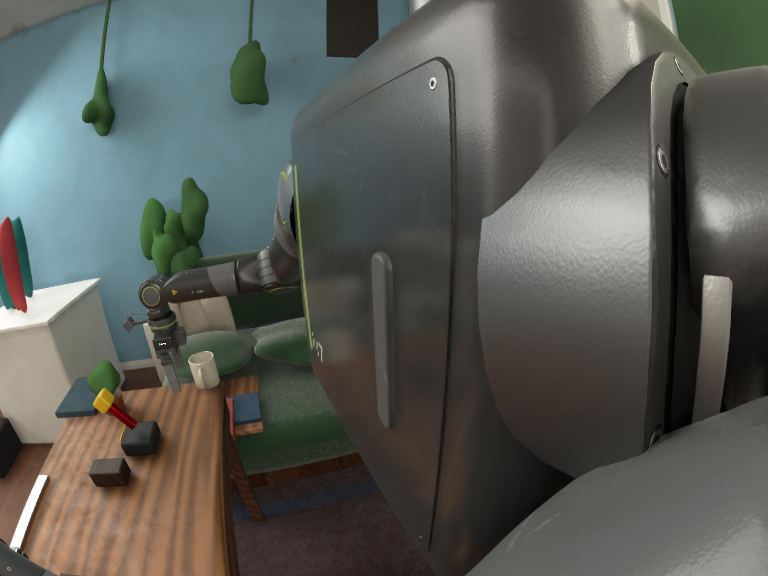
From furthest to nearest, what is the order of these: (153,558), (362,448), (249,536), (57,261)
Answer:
(57,261) > (249,536) > (153,558) > (362,448)

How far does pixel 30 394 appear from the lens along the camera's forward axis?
1305mm

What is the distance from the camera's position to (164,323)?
0.645 m

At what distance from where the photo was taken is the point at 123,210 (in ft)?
6.920

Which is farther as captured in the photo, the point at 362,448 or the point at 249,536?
the point at 249,536

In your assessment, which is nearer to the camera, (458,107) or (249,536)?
(458,107)

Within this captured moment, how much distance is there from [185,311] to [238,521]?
3.735ft

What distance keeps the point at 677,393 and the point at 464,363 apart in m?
0.055

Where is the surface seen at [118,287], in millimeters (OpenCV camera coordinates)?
(-2140, -4, 2246)

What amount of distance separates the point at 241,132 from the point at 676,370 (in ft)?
9.127

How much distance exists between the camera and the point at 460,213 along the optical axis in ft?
0.268

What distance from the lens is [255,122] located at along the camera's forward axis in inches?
90.99

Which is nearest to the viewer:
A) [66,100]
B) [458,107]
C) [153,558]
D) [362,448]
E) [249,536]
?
[458,107]

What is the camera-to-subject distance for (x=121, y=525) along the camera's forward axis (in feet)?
1.574

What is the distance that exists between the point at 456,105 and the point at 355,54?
2987 mm

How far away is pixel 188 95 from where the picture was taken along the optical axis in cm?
204.8

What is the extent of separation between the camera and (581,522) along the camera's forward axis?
0.039 m

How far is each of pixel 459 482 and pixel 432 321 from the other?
5.6 cm

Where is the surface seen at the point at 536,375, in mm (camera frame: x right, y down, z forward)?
(30, 17, 62)

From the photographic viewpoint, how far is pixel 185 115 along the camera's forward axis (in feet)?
6.858

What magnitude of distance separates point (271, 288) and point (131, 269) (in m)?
2.376

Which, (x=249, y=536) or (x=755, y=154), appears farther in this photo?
(x=249, y=536)

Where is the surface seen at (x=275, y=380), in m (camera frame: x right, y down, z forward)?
(-0.546, 0.465, 1.655)
